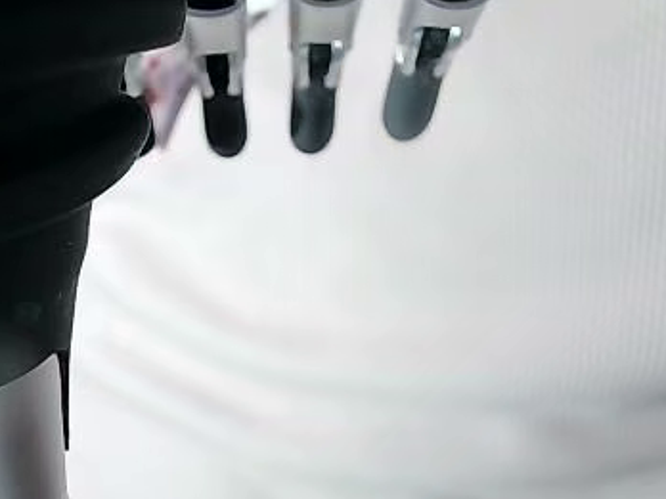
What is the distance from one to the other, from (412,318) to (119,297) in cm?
26.9

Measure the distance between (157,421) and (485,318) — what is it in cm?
25.1

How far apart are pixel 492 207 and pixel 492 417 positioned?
0.098 metres

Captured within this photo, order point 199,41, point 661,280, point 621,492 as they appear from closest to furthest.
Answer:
point 199,41
point 661,280
point 621,492

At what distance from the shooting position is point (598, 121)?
0.828 ft

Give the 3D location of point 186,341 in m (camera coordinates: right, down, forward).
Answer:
(-0.098, 0.063, 0.399)

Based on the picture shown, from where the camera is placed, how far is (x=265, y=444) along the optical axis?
1.159 ft

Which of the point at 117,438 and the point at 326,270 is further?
the point at 117,438

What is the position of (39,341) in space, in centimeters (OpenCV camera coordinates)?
(-3.4, 1.1, 6.5)

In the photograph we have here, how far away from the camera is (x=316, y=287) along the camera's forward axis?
1.085 ft

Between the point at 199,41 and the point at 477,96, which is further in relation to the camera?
the point at 477,96

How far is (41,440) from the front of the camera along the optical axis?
0.071m

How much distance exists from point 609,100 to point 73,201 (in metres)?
0.233

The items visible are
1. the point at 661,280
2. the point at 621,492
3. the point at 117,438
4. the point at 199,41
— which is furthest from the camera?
the point at 117,438

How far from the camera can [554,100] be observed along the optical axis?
261mm

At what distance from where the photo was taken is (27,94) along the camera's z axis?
0.053 metres

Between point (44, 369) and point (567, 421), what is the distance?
26.8cm

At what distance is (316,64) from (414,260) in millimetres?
149

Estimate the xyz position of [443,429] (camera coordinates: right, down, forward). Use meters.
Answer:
(0.054, 0.089, 0.304)

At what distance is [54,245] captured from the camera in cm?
6.1

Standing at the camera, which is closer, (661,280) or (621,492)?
(661,280)

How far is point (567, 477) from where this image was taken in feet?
1.021

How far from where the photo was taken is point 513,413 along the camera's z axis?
0.950ft
